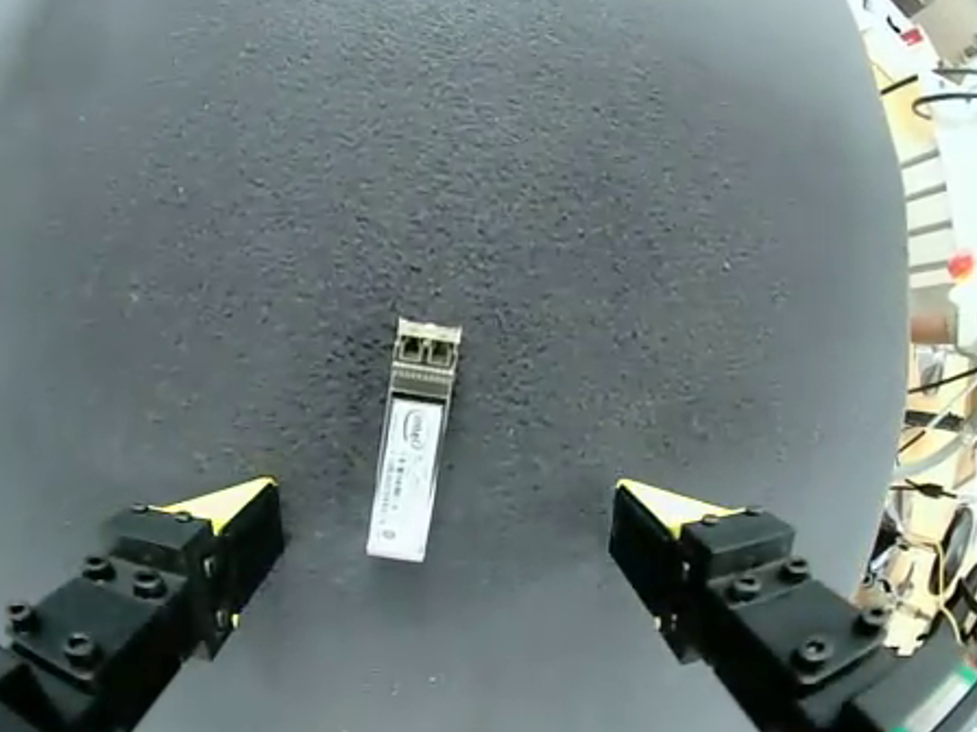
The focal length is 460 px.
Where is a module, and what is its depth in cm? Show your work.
Pixel: (413, 469)
Edge pixels: (382, 437), (440, 445)
Apparent size = sqrt((440 - 382)^2 + (445 - 437)^2) = 59 px
True size ≈ 1.3 cm
Depth = focal length * true size / apparent size = 460 * 1.3 / 59 = 10.1 cm
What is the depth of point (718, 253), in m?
0.11
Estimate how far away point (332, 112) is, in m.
0.11
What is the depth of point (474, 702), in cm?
9.6
